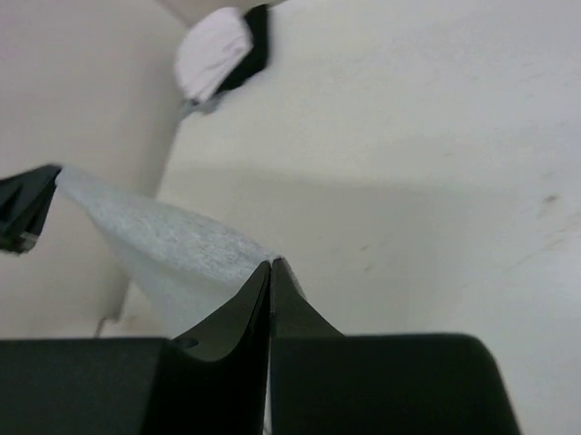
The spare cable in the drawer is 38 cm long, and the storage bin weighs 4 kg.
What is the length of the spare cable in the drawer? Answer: The spare cable is 38 cm long.
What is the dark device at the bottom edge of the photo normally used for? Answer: Gripping and holding objects
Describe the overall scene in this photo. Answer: A dark gripper at the bottom of the view is over a pale, mostly bare surface, with a piece of light grey fabric-like material at its tip. Another black gripper-like part reaches in from the left and touches the other end of the material. A blurry white and black item sits near the top left.
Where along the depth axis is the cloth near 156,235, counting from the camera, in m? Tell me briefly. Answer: In this image, the depth of the cloth near 156,235 is roughly 0.211 m.
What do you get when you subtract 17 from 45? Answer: 28
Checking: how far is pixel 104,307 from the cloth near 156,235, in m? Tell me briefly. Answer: The direct distance between pixel 104,307 and the cloth near 156,235 works out to 0.722 m.
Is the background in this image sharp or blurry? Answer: Blurry
